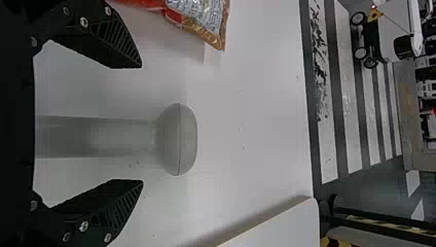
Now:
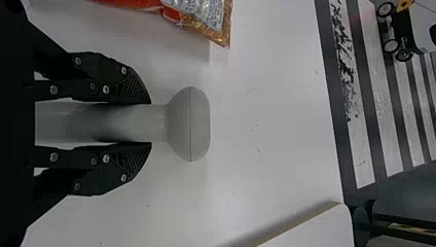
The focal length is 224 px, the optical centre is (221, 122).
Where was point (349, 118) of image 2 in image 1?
[319, 118]
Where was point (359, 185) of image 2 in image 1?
[324, 181]
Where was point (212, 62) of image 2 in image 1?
[206, 63]
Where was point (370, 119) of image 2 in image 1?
[338, 120]
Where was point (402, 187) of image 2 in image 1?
[360, 183]
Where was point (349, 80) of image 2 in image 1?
[321, 82]
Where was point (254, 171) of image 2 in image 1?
[239, 166]
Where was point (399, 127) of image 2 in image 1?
[362, 128]
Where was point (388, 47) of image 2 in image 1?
[357, 54]
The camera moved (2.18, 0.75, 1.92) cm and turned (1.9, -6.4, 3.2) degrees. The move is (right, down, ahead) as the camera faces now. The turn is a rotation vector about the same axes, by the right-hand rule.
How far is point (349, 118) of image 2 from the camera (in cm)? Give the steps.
Same point in image 1: (319, 118)
Lens distortion: small
Corrected for the turn = (319, 118) rotated by (-1.9, 6.4, -3.2) degrees = (350, 119)
Parallax in x = 350 − 349 = 1 px, too small to triangulate
Depth ≈ 210.5 cm
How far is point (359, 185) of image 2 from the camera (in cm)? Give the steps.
Same point in image 1: (324, 181)
Lens distortion: small
Corrected for the turn = (324, 181) rotated by (-1.9, 6.4, -3.2) degrees = (361, 186)
Parallax in x = 361 − 359 = 2 px, too small to triangulate
Depth ≈ 203.8 cm
